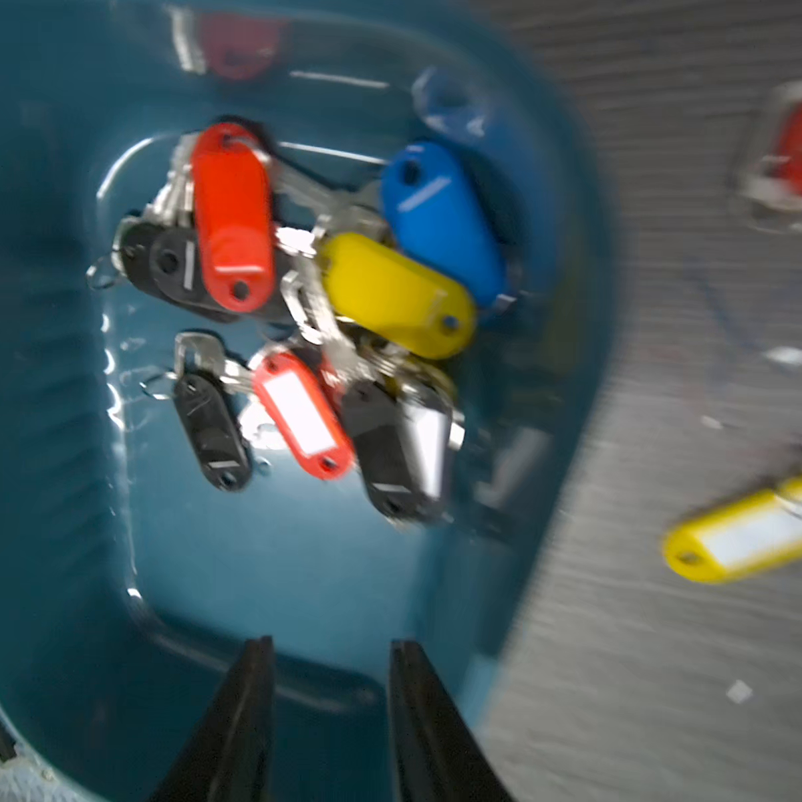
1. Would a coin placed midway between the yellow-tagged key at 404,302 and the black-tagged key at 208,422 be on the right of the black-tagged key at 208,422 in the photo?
Yes.
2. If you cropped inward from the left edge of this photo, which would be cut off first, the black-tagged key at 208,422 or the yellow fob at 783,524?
The black-tagged key.
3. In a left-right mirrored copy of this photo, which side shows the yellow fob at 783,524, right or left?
Left.
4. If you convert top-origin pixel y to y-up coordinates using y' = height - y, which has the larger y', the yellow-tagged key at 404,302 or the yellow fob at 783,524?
The yellow-tagged key.
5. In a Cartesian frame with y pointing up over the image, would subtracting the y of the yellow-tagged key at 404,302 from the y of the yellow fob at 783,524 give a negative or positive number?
Negative.
